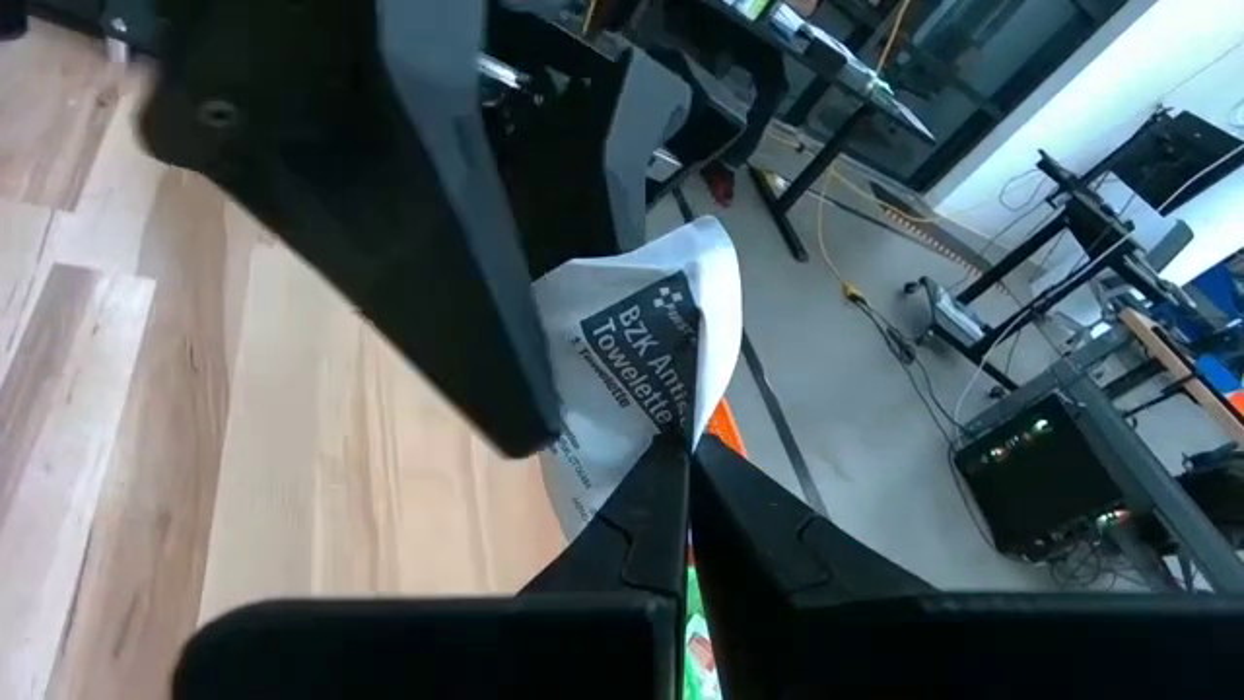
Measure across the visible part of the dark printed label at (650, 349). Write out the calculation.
Actual span ≈ 1.8 cm
Endpoints: (588, 346), (694, 352)
Apparent span = √((694 − 588)² + (352 − 346)²) = 106 px
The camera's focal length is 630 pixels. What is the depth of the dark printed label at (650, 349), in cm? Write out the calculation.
Distance = focal length × actual span ÷ apparent span = 630 × 1.8 ÷ 106 = 10.7 cm
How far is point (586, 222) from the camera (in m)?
0.13
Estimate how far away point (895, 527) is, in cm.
215.5
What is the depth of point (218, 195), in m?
0.41
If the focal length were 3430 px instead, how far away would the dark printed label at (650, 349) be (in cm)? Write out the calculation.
Distance = focal length × actual span ÷ apparent span = 3430 × 1.8 ÷ 106 = 58.2 cm
